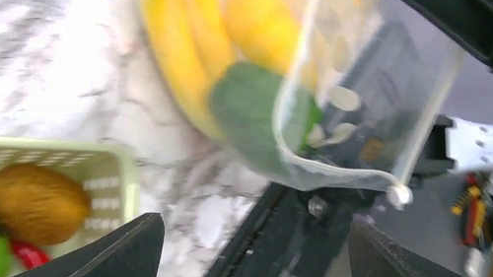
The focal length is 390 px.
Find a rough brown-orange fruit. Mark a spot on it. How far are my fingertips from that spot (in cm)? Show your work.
Where the fingertips would meet: at (252, 229), depth ≈ 14.9 cm
Rough brown-orange fruit: at (35, 202), depth ≈ 25.0 cm
Forward = object depth − fingertip depth = 25.0 − 14.9 = 10.1 cm
Right of the fingertips ≈ -14.6 cm
Down from the fingertips ≈ -0.4 cm
Straight-line distance = √(forward² + right² + down²) = √(10.1² + (-14.6)² + (-0.4)²) = 17.8 cm
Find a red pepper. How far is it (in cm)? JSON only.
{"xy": [31, 256], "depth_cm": 26.7}
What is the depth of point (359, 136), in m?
0.308
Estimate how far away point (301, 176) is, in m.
0.280
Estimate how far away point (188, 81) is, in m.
0.330
